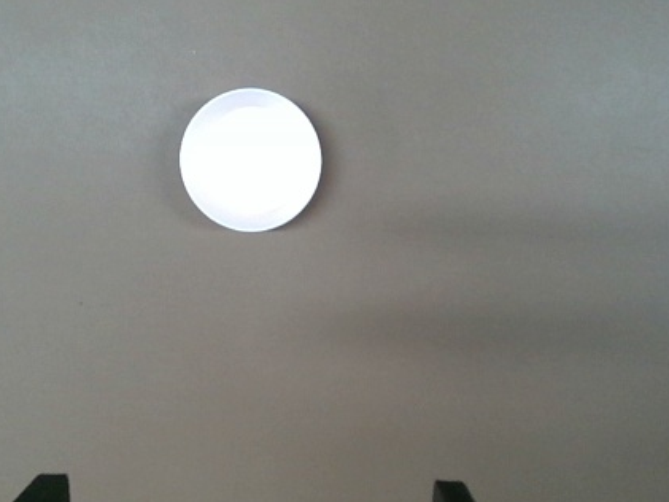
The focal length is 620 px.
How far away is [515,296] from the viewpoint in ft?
1.95

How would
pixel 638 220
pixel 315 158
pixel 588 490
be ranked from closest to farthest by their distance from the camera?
1. pixel 315 158
2. pixel 638 220
3. pixel 588 490

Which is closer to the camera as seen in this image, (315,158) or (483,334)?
(315,158)

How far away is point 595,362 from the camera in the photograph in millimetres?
606

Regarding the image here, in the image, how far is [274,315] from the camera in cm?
58.6

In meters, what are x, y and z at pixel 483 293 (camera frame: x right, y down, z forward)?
(0.140, 0.040, 0.591)

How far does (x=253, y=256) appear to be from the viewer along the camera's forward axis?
1.892 ft

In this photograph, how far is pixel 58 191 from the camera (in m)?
0.56

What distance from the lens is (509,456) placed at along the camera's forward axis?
0.62 metres

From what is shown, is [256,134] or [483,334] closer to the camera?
[256,134]

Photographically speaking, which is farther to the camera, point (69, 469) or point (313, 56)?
point (69, 469)

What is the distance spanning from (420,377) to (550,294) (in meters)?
0.14

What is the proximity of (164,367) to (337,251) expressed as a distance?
204mm

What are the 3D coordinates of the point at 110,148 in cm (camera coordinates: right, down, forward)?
(-20.5, -9.4, 55.5)

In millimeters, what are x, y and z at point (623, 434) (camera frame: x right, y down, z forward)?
(285, 182, 618)

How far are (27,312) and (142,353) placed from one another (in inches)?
4.63

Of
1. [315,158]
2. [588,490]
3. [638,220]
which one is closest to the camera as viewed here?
[315,158]

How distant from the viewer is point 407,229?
0.58 metres

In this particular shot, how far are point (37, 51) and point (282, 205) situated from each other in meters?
0.26

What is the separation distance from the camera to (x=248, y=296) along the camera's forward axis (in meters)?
0.58

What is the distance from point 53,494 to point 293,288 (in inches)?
17.70

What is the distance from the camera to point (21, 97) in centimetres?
54.4

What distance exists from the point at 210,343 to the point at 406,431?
21.2 cm
